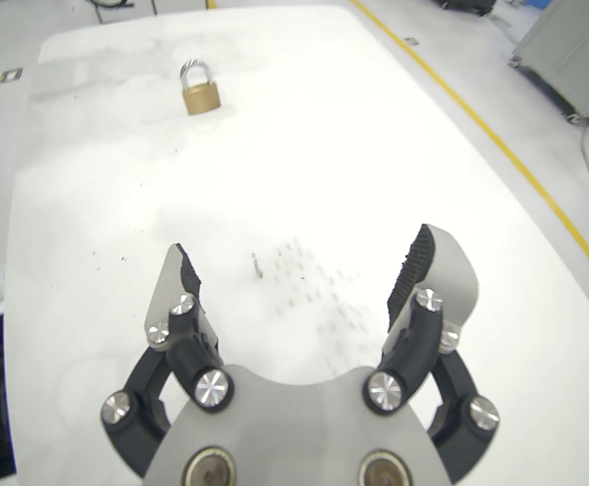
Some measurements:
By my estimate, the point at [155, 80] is 31.4 cm from the camera.
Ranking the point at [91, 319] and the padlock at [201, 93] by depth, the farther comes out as the padlock at [201, 93].
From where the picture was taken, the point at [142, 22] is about 37.9 cm away.
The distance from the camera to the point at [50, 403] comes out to 15.8 cm.
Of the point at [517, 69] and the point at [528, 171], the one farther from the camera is the point at [517, 69].
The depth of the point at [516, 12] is 295.0 cm.
